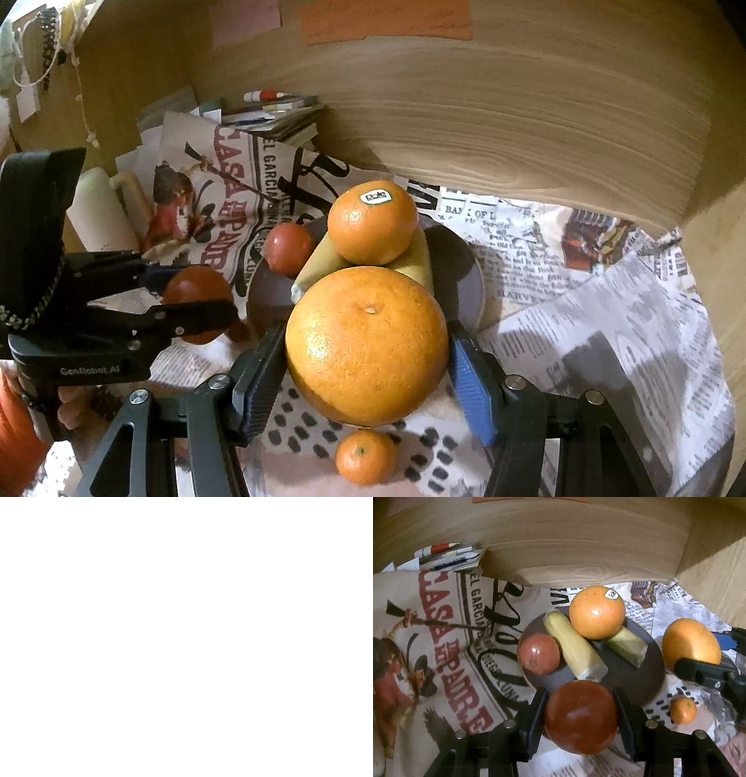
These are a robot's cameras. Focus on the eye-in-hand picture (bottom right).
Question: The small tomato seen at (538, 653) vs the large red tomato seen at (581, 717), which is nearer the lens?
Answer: The large red tomato

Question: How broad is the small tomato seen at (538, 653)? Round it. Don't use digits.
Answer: Four centimetres

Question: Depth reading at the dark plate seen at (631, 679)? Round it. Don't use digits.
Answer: Twenty-one centimetres

